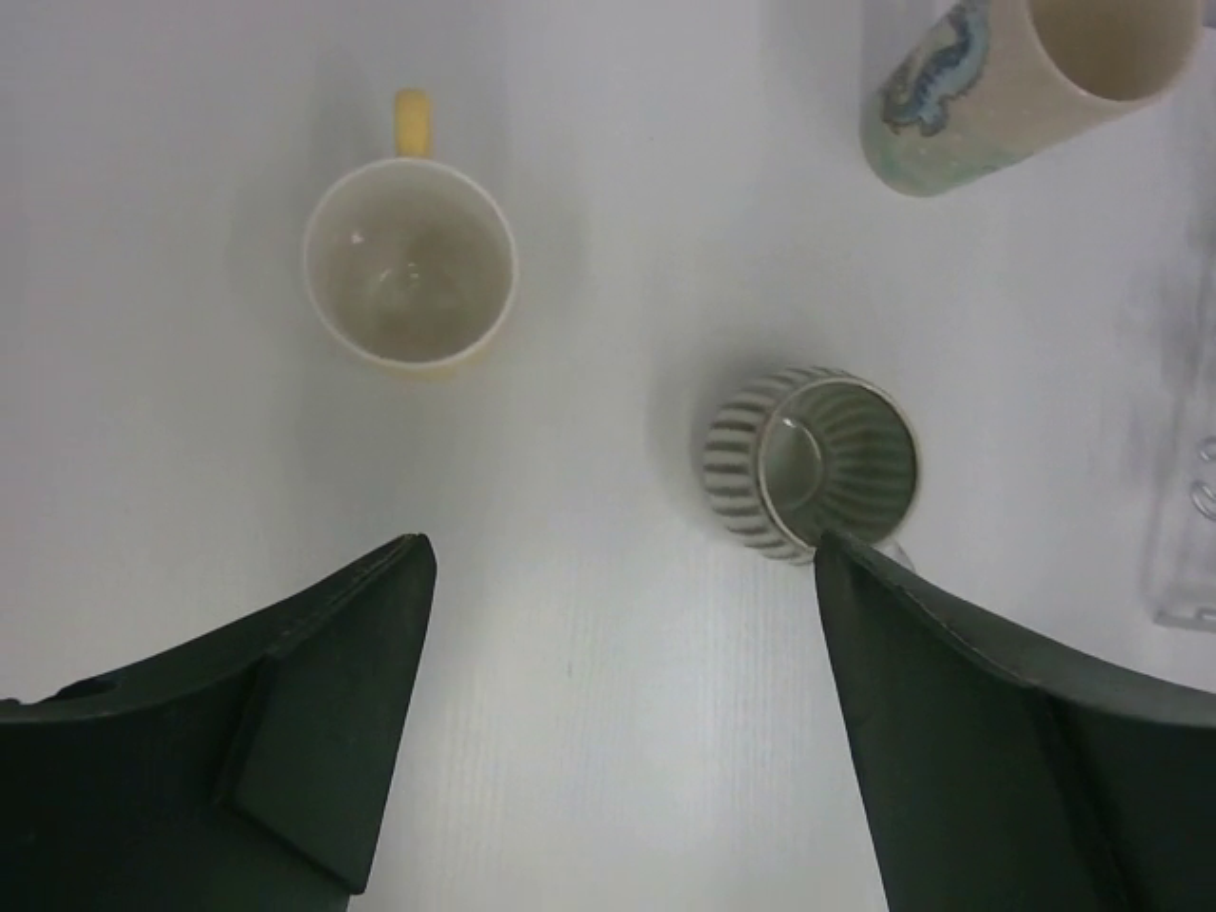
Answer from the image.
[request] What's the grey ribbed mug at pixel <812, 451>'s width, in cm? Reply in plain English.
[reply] That'd be about 10.4 cm.
